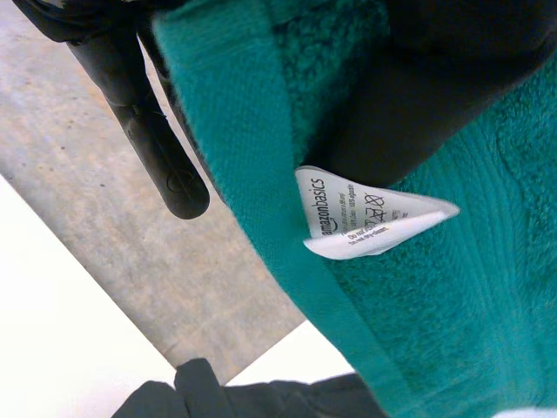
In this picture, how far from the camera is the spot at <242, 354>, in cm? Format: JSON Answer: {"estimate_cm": 71.9}
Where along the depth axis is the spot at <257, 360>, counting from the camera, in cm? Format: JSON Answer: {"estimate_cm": 72.3}
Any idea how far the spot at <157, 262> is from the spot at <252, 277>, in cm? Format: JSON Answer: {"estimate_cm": 19.2}
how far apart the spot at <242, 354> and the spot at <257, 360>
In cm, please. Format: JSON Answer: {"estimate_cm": 3.4}
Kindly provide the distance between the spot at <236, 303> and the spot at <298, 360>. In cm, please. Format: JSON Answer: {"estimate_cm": 17.0}
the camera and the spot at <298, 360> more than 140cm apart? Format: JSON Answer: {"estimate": false}
